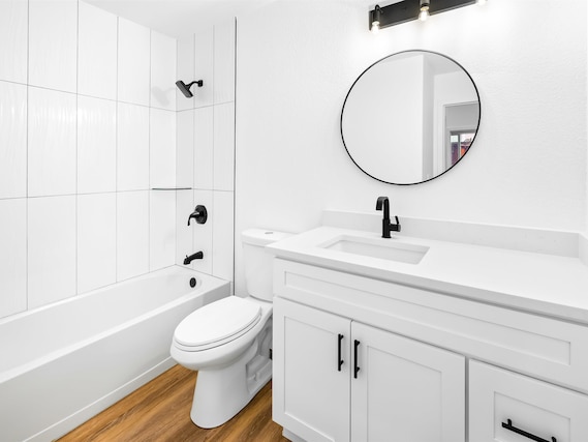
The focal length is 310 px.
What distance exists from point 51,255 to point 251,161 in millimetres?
1335

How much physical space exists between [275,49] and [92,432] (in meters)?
2.27

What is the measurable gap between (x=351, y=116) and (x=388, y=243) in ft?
2.32

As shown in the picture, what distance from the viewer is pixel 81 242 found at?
2.04m

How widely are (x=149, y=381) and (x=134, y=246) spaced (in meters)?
0.96

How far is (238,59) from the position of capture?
209 cm

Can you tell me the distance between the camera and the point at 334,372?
1.16 metres

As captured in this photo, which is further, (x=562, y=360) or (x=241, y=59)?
(x=241, y=59)

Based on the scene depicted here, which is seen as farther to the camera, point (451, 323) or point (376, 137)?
point (376, 137)

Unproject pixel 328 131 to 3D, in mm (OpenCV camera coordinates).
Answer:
(196, -500, 1713)

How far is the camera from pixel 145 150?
2.33 meters

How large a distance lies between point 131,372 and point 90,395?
0.21m

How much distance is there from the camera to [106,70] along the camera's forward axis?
6.82 ft

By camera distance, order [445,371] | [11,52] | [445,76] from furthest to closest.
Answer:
[11,52], [445,76], [445,371]

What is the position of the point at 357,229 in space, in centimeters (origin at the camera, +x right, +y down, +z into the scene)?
(34, 4, 163)

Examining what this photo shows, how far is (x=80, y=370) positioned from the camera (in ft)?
4.94

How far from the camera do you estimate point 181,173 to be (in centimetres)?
250

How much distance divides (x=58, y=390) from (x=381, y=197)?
68.8 inches

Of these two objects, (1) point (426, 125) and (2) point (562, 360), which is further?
(1) point (426, 125)

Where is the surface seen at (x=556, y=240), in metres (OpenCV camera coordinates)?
(1.02, 0.08, 1.15)

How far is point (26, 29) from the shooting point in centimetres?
174

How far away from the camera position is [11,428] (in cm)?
131

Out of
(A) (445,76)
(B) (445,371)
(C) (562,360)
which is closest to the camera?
(C) (562,360)
